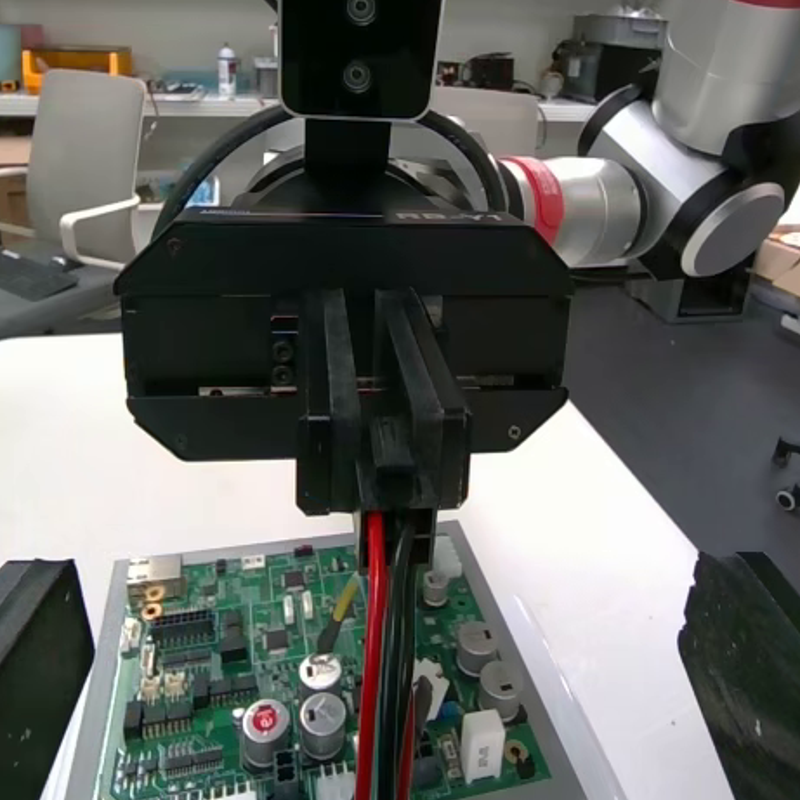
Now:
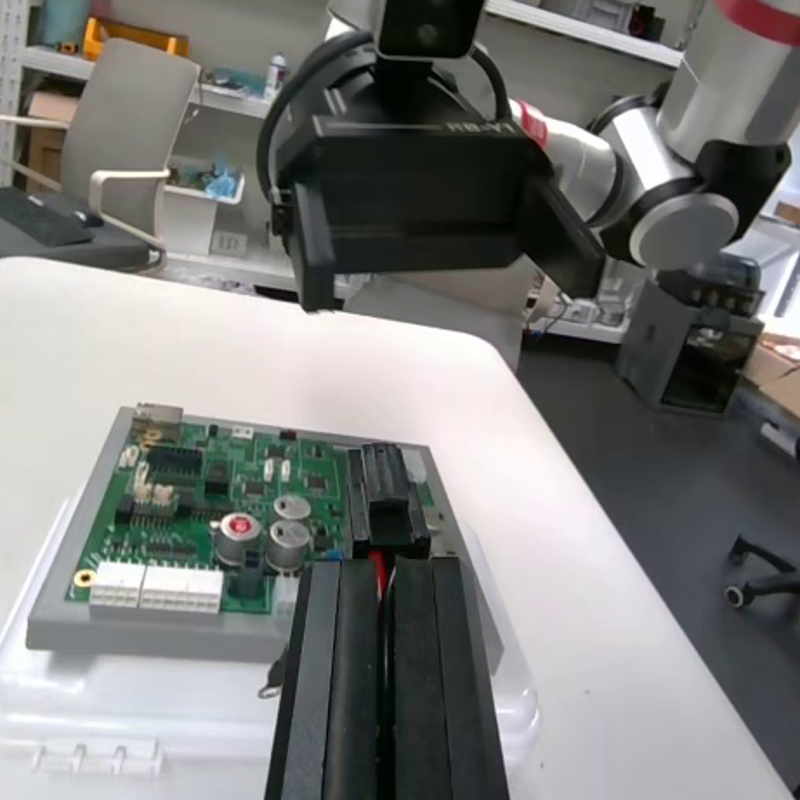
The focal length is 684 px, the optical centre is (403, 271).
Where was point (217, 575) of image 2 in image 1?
[249, 797]
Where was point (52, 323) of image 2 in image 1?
[44, 414]
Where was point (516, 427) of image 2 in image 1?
hidden
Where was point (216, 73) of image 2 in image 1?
[166, 79]
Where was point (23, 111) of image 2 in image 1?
out of view
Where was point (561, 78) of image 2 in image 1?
[517, 10]
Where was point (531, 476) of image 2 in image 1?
[569, 472]
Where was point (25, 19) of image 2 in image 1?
out of view
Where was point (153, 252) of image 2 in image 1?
hidden
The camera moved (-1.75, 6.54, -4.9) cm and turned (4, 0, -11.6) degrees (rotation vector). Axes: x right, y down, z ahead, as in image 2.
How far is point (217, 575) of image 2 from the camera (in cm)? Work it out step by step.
In image 1: (249, 797)
Lens distortion: too large to triangulate
Depth ≈ 27.9 cm
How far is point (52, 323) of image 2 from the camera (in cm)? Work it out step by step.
In image 1: (44, 414)
Lens distortion: small
Corrected for the turn = (44, 414) rotated by (-4, 0, 11.6) degrees = (13, 388)
Disparity in y = 388 − 323 = 65 px
Pixels from centre = 388 − 271 = 117 px
Depth = (focal length × move down − pixels from centre × move ahead) / disparity = (684 × 6.54 − 117 × (-4.9)) / 65 = (4473.36 − (-573.3)) / 65 = 5046.66 / 65 = 77.6 cm
